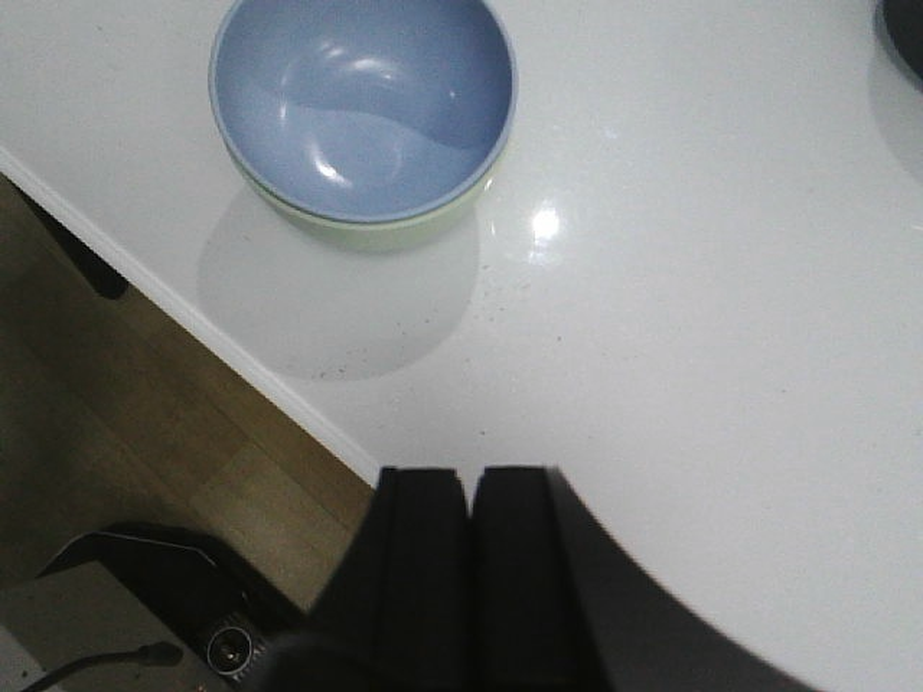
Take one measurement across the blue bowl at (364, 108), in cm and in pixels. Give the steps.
Real size ≈ 12.9 cm
Edges: (214, 111), (512, 111)
Apparent size = 512 - 214 = 298 px
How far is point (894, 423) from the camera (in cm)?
34.1
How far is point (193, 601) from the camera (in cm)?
96.1
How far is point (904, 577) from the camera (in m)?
0.313
